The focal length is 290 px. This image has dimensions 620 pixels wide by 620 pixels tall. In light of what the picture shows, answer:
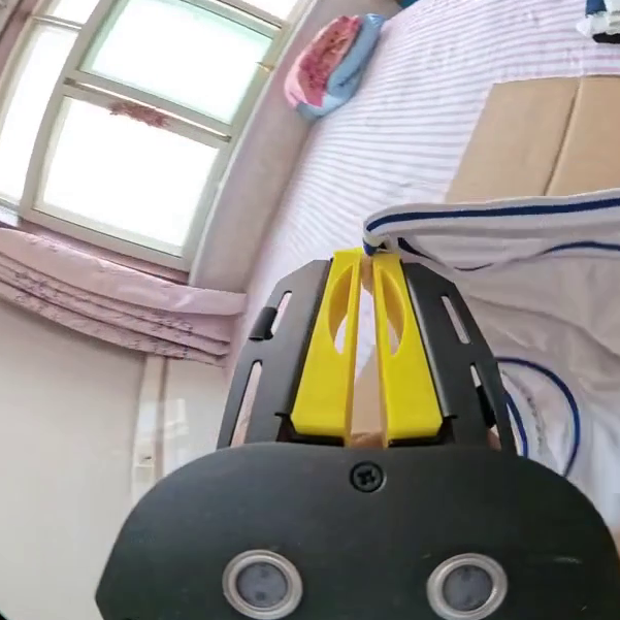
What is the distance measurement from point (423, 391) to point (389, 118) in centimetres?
105.8

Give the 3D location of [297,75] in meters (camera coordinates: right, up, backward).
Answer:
(-0.103, 1.118, -1.114)

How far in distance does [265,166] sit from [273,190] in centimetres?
15.5

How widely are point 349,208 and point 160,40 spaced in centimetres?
180.5

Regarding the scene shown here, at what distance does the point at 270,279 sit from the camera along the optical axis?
153.4cm

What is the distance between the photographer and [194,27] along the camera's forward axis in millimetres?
1257

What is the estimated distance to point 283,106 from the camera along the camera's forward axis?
144.8cm

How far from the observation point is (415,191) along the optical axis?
687 mm

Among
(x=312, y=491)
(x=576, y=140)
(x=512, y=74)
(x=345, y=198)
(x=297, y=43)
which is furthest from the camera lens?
(x=297, y=43)

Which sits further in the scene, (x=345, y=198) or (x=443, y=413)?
(x=345, y=198)

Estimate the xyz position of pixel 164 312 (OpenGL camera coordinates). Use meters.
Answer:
(-0.904, -0.041, -1.718)

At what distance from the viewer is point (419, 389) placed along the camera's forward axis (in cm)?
7.1

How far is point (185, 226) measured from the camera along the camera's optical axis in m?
1.936

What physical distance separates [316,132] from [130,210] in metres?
1.371

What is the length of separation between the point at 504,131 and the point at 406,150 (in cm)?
35.1

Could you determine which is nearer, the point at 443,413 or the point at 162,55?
the point at 443,413

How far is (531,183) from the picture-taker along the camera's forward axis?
1.235 feet

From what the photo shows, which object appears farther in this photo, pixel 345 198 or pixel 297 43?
pixel 297 43

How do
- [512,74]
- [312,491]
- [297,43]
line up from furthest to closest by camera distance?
[297,43] → [512,74] → [312,491]

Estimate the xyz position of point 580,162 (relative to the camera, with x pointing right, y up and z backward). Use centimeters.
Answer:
(43.4, 22.0, -29.0)

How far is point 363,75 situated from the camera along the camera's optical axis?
107.4 centimetres

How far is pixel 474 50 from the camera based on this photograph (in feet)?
1.662

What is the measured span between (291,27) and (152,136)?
1.181 m
